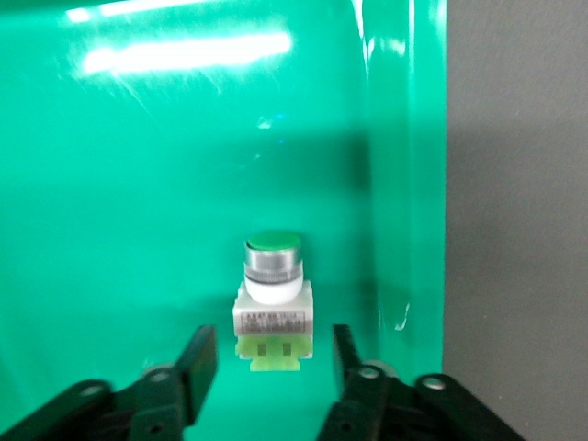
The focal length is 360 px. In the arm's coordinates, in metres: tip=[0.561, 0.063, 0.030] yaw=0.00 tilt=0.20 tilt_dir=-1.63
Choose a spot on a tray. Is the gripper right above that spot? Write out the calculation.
Tray: pixel (138, 183)
Where the gripper would land: (275, 349)
Offset right in the picture ≈ -0.065 m
Offset up in the picture ≈ 0.077 m
Picture right, in the arm's axes = (cos(yaw), sin(yaw)) = (cos(0.00), sin(0.00)) = (1.000, 0.000)
Picture up, in the arm's axes = (-sin(yaw), cos(yaw)) = (0.000, 1.000)
Move = offset right · picture right + offset up · picture up = -0.065 · (1.000, 0.000) + 0.077 · (0.000, 1.000) = (-0.065, 0.077) m
New position = tip + move = (0.561, 0.063) + (-0.065, 0.077) = (0.496, 0.140) m
Distance to move = √((-0.065)² + 0.077²) = 0.101 m
Lined up (within 0.02 m)? 0.101 ≥ 0.02, so no
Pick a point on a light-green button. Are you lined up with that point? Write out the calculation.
Light-green button: pixel (271, 292)
Where the gripper would land: (275, 349)
Offset right in the picture ≈ -0.001 m
Offset up in the picture ≈ 0.028 m
Picture right, in the arm's axes = (cos(yaw), sin(yaw)) = (cos(0.00), sin(0.00)) = (1.000, 0.000)
Picture up, in the arm's axes = (-sin(yaw), cos(yaw)) = (0.000, 1.000)
Move = offset right · picture right + offset up · picture up = -0.001 · (1.000, 0.000) + 0.028 · (0.000, 1.000) = (-0.001, 0.028) m
New position = tip + move = (0.561, 0.063) + (-0.001, 0.028) = (0.560, 0.091) m
Distance to move = √((-0.001)² + 0.028²) = 0.028 m
Lined up (within 0.02 m)? 0.028 ≥ 0.02, so no
